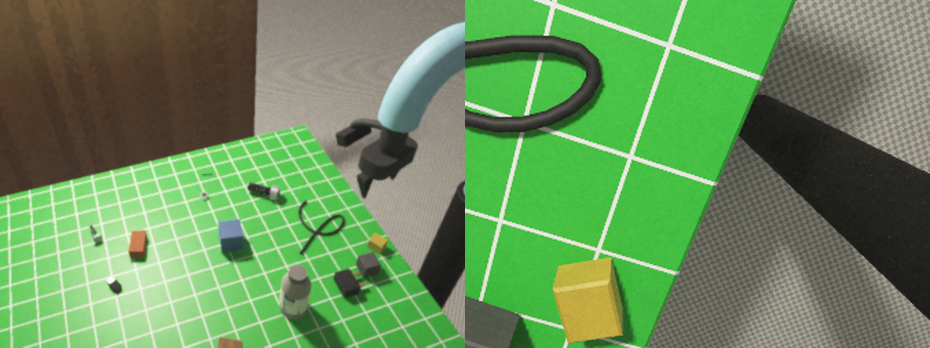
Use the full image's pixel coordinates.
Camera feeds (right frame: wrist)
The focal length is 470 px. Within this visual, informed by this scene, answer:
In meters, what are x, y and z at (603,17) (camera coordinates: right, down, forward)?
(-0.035, -0.057, 0.178)

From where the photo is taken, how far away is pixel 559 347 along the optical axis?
21.6 cm

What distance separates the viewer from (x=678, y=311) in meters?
1.023

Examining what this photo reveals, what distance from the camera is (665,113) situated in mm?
192

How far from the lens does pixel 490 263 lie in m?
0.199

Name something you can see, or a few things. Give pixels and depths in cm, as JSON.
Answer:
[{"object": "block", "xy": [468, 344], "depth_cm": 17.5}]

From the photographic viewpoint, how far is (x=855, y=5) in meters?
0.895

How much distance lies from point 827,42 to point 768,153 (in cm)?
30.6

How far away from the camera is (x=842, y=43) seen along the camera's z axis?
0.910m

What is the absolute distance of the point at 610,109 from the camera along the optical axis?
7.40 inches

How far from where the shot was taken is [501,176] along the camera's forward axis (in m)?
0.189

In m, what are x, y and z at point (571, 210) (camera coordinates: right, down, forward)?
(-0.054, 0.016, 0.197)
